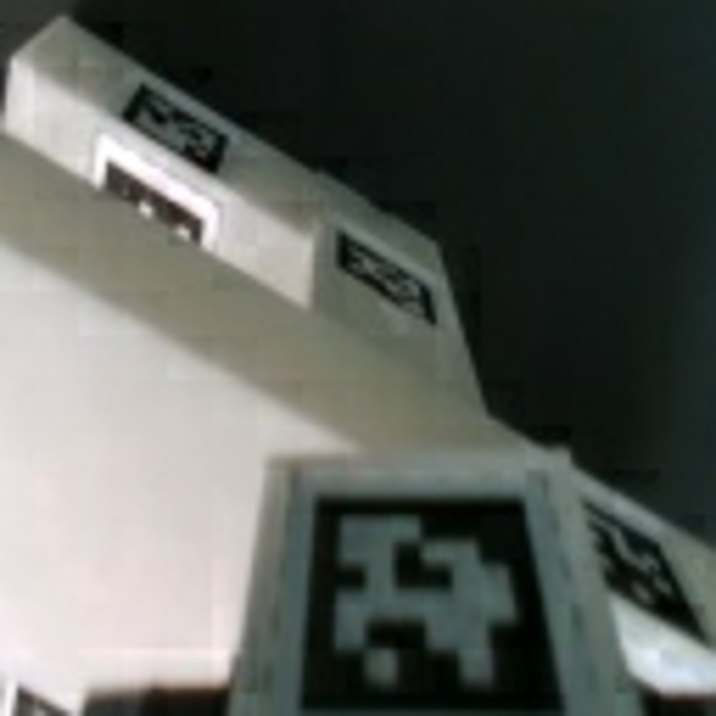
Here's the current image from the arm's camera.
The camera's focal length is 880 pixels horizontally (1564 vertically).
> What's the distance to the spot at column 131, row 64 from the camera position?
0.196 meters
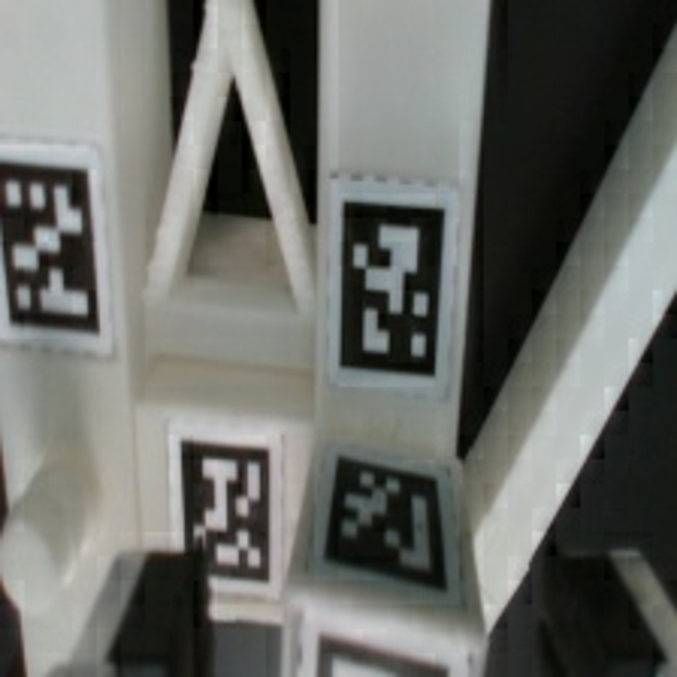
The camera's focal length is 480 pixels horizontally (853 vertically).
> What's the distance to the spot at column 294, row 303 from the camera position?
0.113 meters
